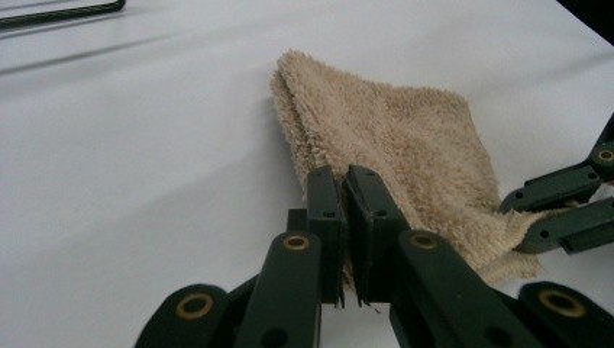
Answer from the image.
Comparing point 86,232 and point 590,147, the smaller distance from the camera belongs to point 86,232.
Measured in 3D, the distance from point 293,21 to point 590,147 is 10 inches.
Relative to the camera, point 446,55 sits at a depth of 10 inches.
Looking at point 293,21 and point 232,168, what sits nearer the lens is point 232,168.
